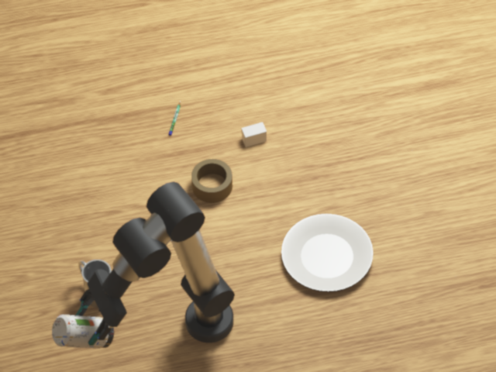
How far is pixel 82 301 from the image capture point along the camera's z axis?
3855 millimetres

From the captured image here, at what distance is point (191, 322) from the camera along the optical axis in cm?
414.8

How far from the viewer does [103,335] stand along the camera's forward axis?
12.421 ft

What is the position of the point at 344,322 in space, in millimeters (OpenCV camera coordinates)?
(234, 330, 4183)

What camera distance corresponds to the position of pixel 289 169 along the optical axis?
4.444m

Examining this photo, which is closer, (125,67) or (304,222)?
(304,222)

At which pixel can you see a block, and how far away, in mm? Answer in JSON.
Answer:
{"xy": [253, 134], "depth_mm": 4454}

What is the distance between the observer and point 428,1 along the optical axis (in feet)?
15.624

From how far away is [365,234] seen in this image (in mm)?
4300

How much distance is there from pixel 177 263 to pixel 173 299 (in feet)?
0.338

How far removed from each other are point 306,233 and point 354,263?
0.145 m

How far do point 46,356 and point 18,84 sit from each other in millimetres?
839

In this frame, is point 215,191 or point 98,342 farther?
point 215,191

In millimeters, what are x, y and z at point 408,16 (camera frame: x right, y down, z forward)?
(439, -464, 4731)

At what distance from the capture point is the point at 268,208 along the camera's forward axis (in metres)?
4.375

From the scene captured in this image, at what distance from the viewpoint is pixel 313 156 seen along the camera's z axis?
4465 mm

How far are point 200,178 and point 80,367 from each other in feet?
2.013

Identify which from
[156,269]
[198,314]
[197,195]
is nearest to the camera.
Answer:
[156,269]
